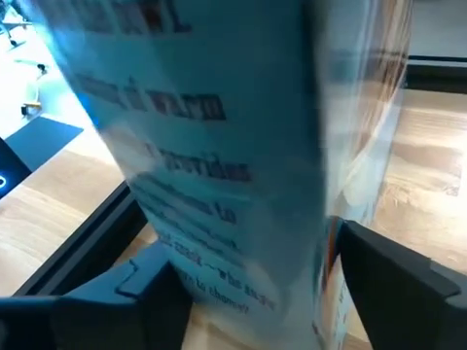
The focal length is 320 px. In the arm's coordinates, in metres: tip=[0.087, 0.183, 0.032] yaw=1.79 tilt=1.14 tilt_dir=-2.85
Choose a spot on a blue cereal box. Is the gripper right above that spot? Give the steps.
Blue cereal box: pixel (220, 146)
Where the gripper would land: (282, 299)
Gap right in the image ≈ -0.002 m
Gap up in the image ≈ -0.027 m (measured in the arm's xy plane; from this camera angle, the point appears above the landing spot)
Image right, in the arm's axes = (cos(yaw), sin(yaw)) = (cos(1.79), sin(1.79)) = (-0.217, 0.976)
Image up, in the arm's axes = (-sin(yaw), cos(yaw)) = (-0.976, -0.217)
Move = gap right × image right + gap up × image up = -0.002 × (-0.217, 0.976) + (-0.027) × (-0.976, -0.217) = (0.027, 0.004) m
Goal = tip + move = (0.087, 0.183) + (0.027, 0.004) = (0.114, 0.187) m
Length of the move = √(0.027² + 0.004²) = 0.027 m
Lined up (within 0.02 m)? 0.027 ≥ 0.02, so no
